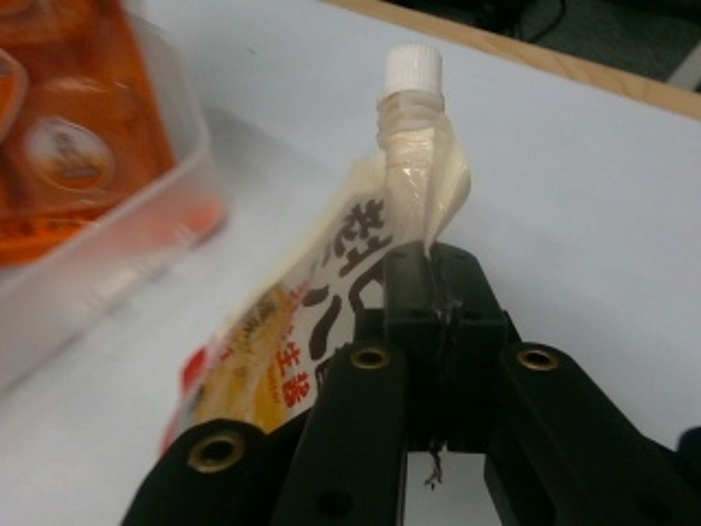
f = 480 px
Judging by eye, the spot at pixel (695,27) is 132.9cm from the camera.
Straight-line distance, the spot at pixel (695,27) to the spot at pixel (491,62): 147.7cm.
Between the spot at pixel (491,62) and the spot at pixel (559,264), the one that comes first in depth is the spot at pixel (559,264).
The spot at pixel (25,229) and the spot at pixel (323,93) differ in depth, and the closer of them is the spot at pixel (25,229).
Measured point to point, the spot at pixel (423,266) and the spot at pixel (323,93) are 25.6cm apart.
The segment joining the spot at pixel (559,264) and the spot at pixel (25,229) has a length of 26.9cm.
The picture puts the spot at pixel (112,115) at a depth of 22.8cm.
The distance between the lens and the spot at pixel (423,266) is 9.6cm.
